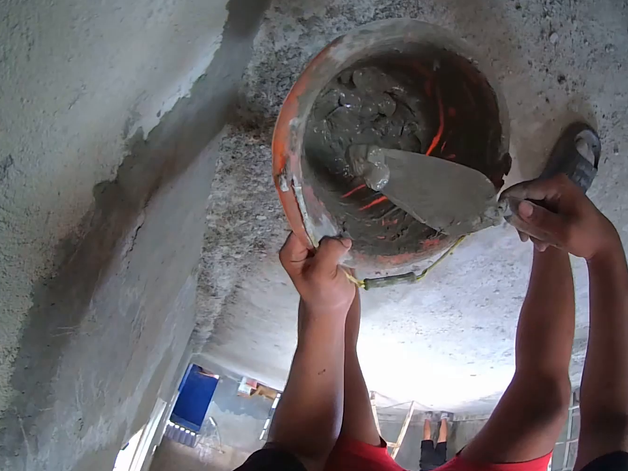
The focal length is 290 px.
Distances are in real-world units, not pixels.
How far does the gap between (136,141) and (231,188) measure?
0.534m

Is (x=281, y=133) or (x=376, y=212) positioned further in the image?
(x=376, y=212)

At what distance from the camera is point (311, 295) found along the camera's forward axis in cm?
32.1

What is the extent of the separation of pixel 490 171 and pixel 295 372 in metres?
0.370

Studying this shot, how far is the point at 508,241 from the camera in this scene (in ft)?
2.355

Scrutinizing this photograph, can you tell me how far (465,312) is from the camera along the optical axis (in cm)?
106.2

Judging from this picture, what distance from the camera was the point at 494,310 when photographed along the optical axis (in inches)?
39.10

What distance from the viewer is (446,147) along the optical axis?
0.387 metres

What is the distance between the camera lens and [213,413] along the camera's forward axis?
163.51 inches

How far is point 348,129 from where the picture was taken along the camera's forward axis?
16.90 inches

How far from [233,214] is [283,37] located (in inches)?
23.88

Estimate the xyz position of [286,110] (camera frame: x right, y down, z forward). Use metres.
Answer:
(-0.026, -0.114, 0.247)

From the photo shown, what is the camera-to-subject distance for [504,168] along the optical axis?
30.0cm

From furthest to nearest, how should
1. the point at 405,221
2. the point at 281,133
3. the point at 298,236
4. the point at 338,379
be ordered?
the point at 405,221
the point at 338,379
the point at 298,236
the point at 281,133

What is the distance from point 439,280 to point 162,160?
927 mm

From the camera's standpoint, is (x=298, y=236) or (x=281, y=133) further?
(x=298, y=236)

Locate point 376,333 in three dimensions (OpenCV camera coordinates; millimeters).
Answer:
(329, 522, 1454)

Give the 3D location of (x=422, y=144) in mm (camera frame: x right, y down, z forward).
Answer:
(173, -146, 428)

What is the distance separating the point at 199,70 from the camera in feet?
1.109

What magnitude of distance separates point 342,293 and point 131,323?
0.526m

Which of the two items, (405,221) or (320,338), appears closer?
(320,338)

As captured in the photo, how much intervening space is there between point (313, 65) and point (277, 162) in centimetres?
9.8

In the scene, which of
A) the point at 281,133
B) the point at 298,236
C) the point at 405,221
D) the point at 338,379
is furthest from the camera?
the point at 405,221
